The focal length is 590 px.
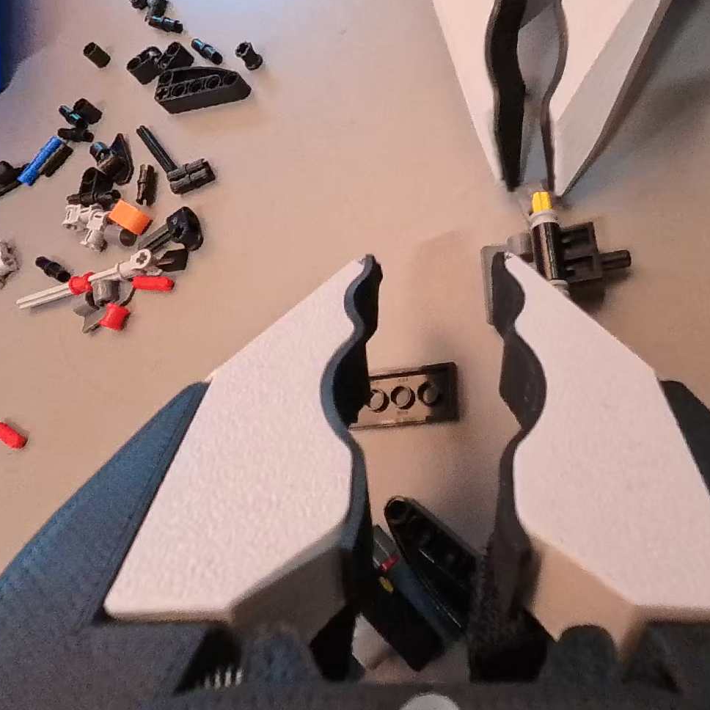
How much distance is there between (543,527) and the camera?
6.9 centimetres

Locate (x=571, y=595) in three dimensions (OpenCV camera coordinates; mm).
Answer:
(25, 27, 65)

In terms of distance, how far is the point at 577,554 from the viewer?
66 millimetres

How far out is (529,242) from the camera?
0.155m

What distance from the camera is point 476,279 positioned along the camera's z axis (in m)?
0.168

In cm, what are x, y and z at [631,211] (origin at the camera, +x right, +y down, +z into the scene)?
(7.8, -4.0, 15.3)

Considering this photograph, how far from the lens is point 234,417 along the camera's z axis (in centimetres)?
9.1

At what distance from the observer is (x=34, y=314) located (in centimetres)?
24.5

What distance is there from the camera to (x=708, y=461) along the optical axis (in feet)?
0.243

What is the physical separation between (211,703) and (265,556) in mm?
18

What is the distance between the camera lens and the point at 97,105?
0.884 ft

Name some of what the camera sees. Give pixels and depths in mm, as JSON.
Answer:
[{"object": "black plate", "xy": [405, 394], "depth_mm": 166}]
